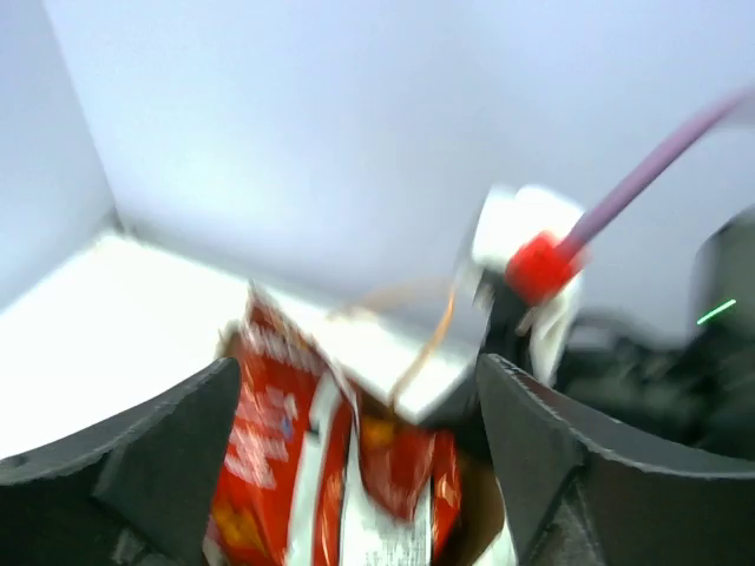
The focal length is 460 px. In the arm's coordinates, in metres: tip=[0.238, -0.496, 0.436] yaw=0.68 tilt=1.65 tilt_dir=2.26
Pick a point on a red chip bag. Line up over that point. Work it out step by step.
Red chip bag: at (295, 504)
Spot straight below the gripper: (335, 550)
Gap right in the picture ≈ -0.028 m
Gap up in the picture ≈ 0.025 m
Picture right, in the arm's axes = (cos(yaw), sin(yaw)) = (cos(0.68), sin(0.68)) = (0.778, 0.629)
Picture up, in the arm's axes = (-sin(yaw), cos(yaw)) = (-0.629, 0.778)
Move = gap right × picture right + gap up × picture up = -0.028 × (0.778, 0.629) + 0.025 × (-0.629, 0.778) = (-0.038, 0.002) m
New position = tip + move = (0.238, -0.496) + (-0.038, 0.002) = (0.200, -0.494) m
Distance to move = √((-0.038)² + 0.002²) = 0.038 m
Lined up before moving (within 0.02 m)? 0.038 ≥ 0.02, so no
